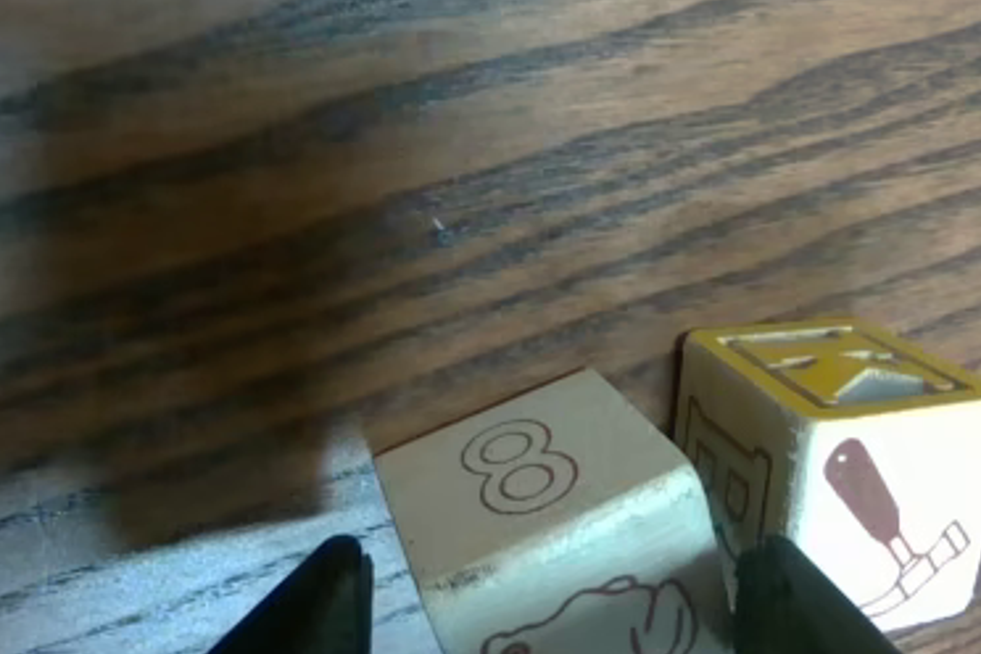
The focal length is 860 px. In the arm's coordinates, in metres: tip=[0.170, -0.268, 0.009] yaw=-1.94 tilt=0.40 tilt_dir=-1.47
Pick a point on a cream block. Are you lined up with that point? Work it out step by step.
Cream block: pixel (541, 557)
Spot straight below the gripper: (537, 584)
Gap right in the image ≈ -0.002 m
Gap up in the image ≈ 0.009 m
Image right, in the arm's axes = (cos(yaw), sin(yaw)) = (cos(-1.94), sin(-1.94)) = (-0.361, -0.933)
Image up, in the arm's axes = (-sin(yaw), cos(yaw)) = (0.933, -0.361)
Move = gap right · image right + gap up · image up = -0.002 · (-0.361, -0.933) + 0.009 · (0.933, -0.361) = (0.009, -0.001) m
Goal = tip + move = (0.170, -0.268) + (0.009, -0.001) = (0.179, -0.269) m
Length of the move = √(0.009² + (-0.001)²) = 0.009 m
Lined up (within 0.02 m)? 0.009 < 0.02, so yes
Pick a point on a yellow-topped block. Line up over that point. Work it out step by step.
Yellow-topped block: pixel (850, 462)
Spot straight below the gripper: (537, 584)
Gap right in the image ≈ 0.033 m
Gap up in the image ≈ 0.014 m
Image right, in the arm's axes = (cos(yaw), sin(yaw)) = (cos(-1.94), sin(-1.94)) = (-0.361, -0.933)
Image up, in the arm's axes = (-sin(yaw), cos(yaw)) = (0.933, -0.361)
Move = gap right · image right + gap up · image up = 0.033 · (-0.361, -0.933) + 0.014 · (0.933, -0.361) = (0.001, -0.036) m
Goal = tip + move = (0.170, -0.268) + (0.001, -0.036) = (0.171, -0.304) m
Length of the move = √(0.001² + (-0.036)²) = 0.036 m
Already lined up (within 0.02 m)? 0.036 ≥ 0.02, so no
